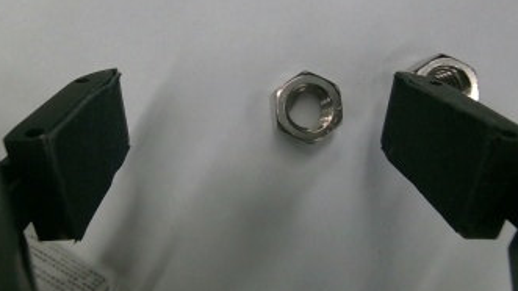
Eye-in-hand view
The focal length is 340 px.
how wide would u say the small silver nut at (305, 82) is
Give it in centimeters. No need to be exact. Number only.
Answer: 2
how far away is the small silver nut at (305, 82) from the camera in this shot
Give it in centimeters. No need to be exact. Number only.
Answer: 11
